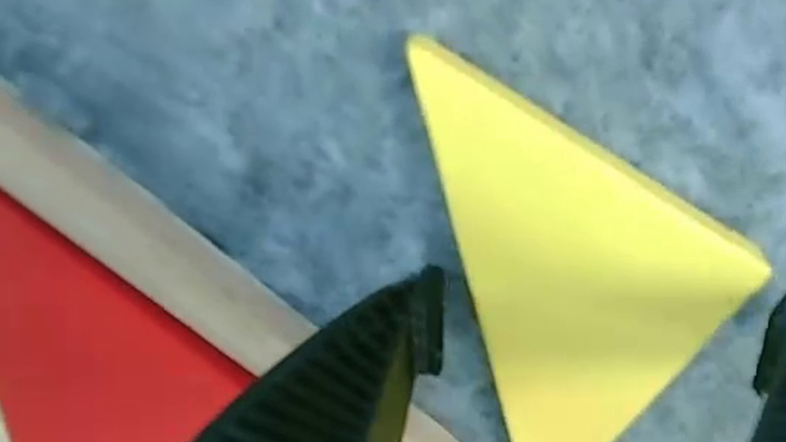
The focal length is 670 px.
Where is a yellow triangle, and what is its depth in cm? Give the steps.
Location: (606, 280)
Endpoints: (468, 277), (702, 214)
Size in the image = √((702 − 468)² + (277 − 214)²) = 242 px
Real size ≈ 4.0 cm
Depth = focal length × real size ÷ size in the image = 670 × 4.0 ÷ 242 = 11.1 cm
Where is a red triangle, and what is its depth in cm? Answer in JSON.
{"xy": [108, 385], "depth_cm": 11.8}
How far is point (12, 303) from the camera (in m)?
0.112
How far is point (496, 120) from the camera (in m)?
0.100
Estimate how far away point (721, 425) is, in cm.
13.1
